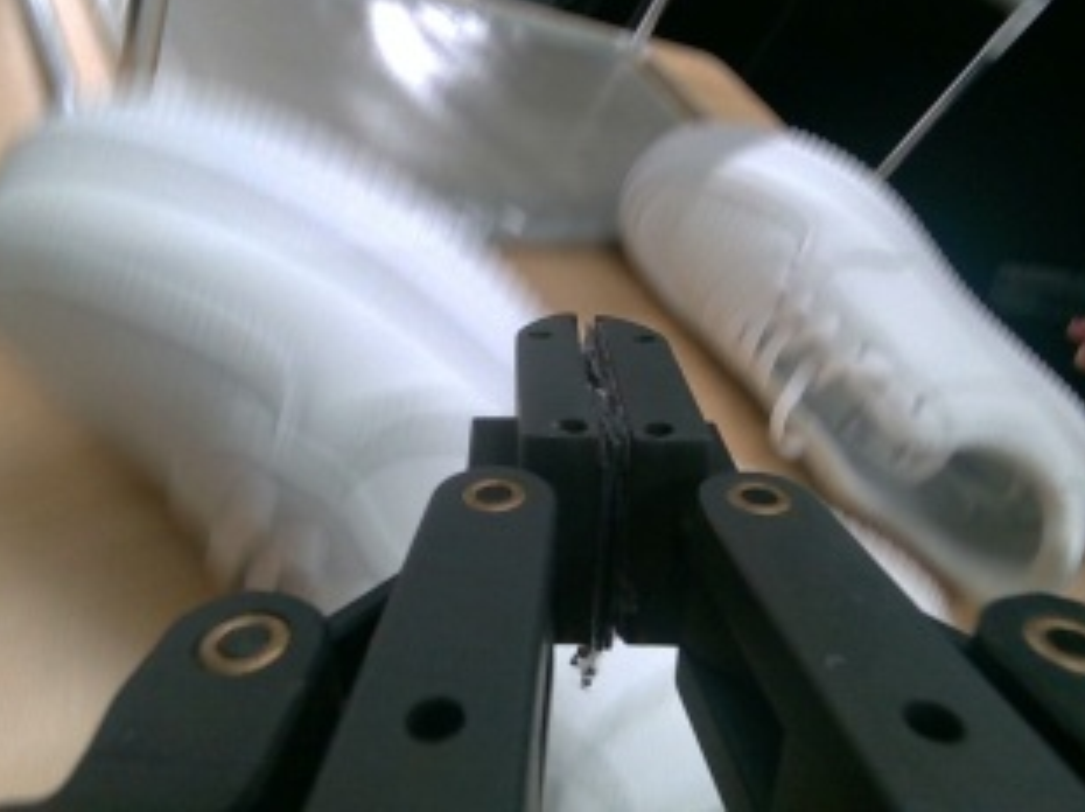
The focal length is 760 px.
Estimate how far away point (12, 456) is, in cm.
20.3
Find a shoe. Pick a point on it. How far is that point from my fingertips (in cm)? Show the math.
Where the fingertips would meet: pixel (569, 359), depth: about 10.8 cm
Shoe: pixel (939, 435), depth: about 31.0 cm
Ahead = object depth - fingertip depth = 31.0 - 10.8 = 20.2 cm
Right of the fingertips: about 16.1 cm
Down from the fingertips: about 2.2 cm
Straight-line distance = sqrt(ahead^2 + right^2 + down^2) = sqrt(20.2^2 + 16.1^2 + 2.2^2) = 25.9 cm
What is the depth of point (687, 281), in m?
0.380
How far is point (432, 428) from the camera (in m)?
0.163
